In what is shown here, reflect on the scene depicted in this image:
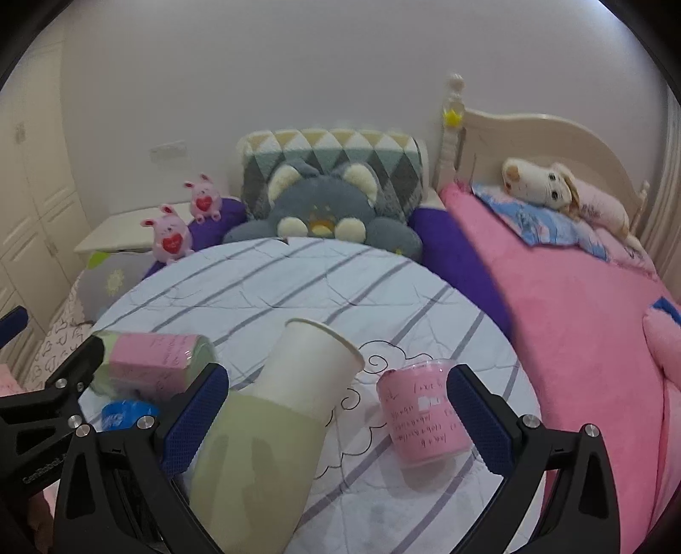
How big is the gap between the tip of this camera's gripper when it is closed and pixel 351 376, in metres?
0.057

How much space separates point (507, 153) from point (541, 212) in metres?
0.319

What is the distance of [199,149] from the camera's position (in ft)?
3.151

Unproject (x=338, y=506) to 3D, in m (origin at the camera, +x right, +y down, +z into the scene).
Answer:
(0.002, 0.151, 0.140)

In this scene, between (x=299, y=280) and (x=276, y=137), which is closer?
(x=299, y=280)

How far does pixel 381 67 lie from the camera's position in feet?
2.322

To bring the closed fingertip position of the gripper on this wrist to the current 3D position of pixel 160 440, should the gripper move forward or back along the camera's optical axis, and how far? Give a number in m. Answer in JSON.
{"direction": "back", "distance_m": 0.074}

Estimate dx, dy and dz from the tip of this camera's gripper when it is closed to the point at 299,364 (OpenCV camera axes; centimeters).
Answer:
(-2.4, 1.0, 3.3)

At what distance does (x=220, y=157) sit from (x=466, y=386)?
124.5 centimetres

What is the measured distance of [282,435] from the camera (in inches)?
4.96

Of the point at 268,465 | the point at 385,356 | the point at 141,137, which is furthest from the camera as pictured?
the point at 141,137

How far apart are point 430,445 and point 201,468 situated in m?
0.139

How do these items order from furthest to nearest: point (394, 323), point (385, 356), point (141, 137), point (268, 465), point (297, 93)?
point (141, 137), point (297, 93), point (394, 323), point (385, 356), point (268, 465)

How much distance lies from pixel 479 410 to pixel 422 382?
0.087 metres

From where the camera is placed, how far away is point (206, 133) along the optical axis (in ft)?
2.983

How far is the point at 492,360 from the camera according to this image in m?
0.230

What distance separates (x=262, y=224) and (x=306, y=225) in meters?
0.143

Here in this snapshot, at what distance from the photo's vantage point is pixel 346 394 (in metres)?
0.211

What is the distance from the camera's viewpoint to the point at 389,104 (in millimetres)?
813

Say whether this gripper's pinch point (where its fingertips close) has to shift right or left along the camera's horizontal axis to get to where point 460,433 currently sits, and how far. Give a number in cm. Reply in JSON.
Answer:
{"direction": "right", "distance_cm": 7.9}

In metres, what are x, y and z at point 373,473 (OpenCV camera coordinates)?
(0.027, 0.133, 0.159)

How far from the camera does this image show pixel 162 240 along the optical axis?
53.6cm

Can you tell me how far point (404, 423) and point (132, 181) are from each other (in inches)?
64.42

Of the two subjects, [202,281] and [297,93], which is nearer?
[202,281]

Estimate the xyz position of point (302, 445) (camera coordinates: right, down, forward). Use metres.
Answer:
(-0.019, 0.086, 0.129)

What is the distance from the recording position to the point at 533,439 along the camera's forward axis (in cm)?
5.1
